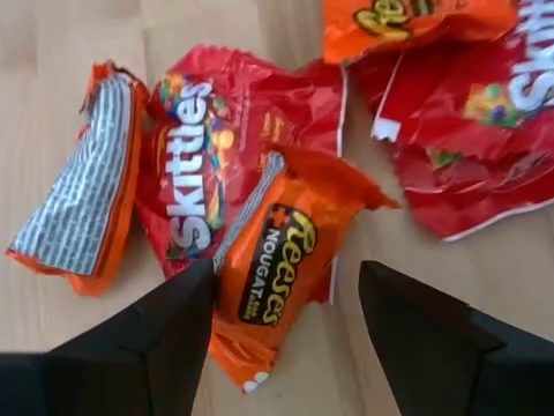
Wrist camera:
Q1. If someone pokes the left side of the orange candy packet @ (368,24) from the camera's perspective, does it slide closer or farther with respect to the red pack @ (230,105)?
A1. farther

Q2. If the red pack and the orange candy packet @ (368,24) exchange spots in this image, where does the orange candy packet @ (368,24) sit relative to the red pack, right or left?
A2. left

